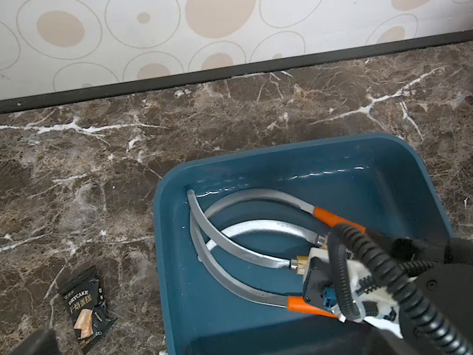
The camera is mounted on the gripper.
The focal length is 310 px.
Q1. Let me know the length of the small dark packet @ (84, 295). [inches]
A1. ~3.0 inches

Q2. Can you tell how far the small dark packet @ (84, 295) is from the camera in inches?
A2. ~14.9 inches

